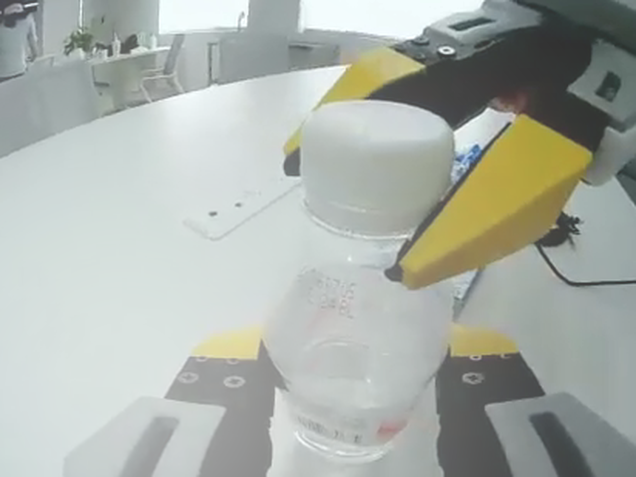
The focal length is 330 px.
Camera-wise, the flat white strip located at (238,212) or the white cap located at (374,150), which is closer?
The white cap
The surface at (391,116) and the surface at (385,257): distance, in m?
0.032 metres
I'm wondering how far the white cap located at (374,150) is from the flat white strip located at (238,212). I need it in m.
0.321 metres
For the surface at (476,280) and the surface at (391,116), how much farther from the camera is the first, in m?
0.216 metres
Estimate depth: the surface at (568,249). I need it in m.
0.316 metres
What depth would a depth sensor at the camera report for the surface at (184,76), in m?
3.360 metres
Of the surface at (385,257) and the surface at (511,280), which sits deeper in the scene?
The surface at (511,280)
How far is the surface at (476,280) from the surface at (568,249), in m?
0.162 metres
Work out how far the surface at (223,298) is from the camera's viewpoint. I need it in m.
0.259 metres
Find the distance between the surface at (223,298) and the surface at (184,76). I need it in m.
3.992 metres
